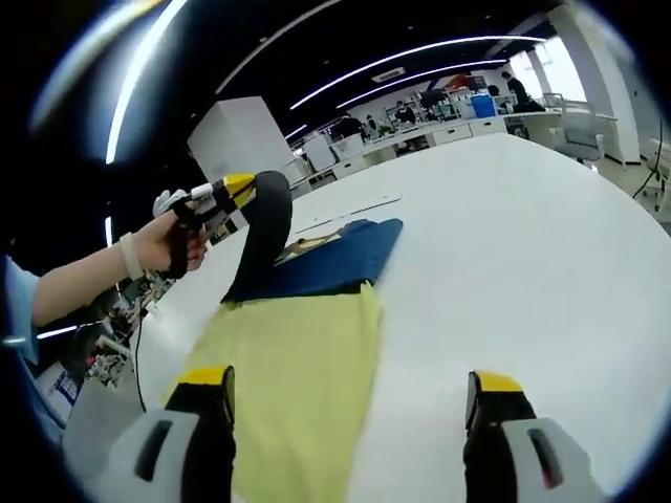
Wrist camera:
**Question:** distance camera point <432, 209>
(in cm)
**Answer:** 31.9 centimetres

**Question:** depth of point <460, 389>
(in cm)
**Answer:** 10.6 centimetres

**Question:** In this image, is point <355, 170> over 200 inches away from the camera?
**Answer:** no

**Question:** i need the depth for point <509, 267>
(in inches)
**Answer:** 6.2 inches

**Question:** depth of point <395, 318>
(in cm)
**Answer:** 18.2 centimetres

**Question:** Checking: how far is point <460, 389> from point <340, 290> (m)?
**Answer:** 0.170 metres

